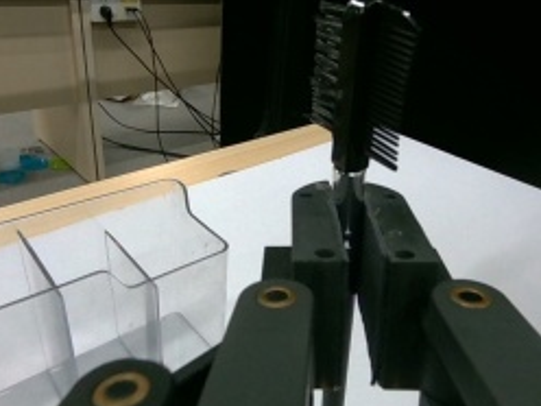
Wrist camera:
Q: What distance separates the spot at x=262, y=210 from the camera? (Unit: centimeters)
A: 45.5 centimeters
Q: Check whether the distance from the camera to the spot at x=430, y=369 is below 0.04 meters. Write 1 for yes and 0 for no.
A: 0
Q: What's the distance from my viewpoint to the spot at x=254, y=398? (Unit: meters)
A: 0.053 meters
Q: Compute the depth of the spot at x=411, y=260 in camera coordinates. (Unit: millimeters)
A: 77 millimeters
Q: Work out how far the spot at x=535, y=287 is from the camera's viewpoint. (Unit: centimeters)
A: 37.0 centimeters
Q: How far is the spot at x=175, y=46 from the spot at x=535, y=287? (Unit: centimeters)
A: 166.7 centimeters
